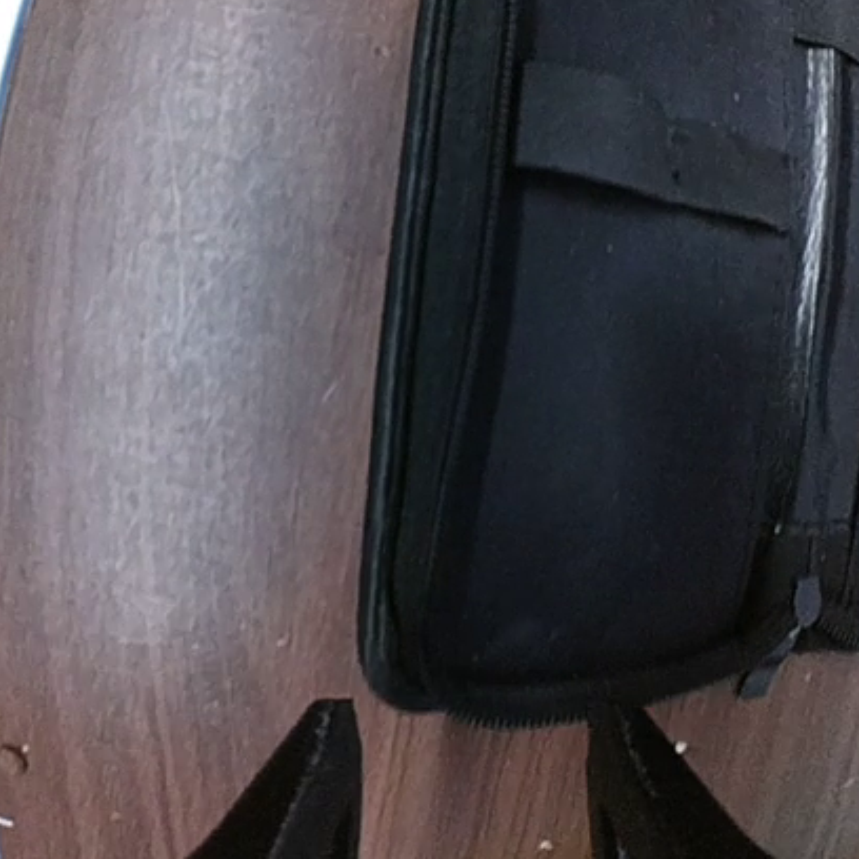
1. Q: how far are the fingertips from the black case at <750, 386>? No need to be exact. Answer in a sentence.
It's 9 cm.
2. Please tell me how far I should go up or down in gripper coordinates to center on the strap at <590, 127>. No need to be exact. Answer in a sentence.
Move 7 cm up.
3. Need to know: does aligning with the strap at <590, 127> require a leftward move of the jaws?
no
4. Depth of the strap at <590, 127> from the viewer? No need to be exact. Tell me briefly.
Around 12 cm.
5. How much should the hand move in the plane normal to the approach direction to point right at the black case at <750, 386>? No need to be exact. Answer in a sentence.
Move 6 cm right and 2 cm up.
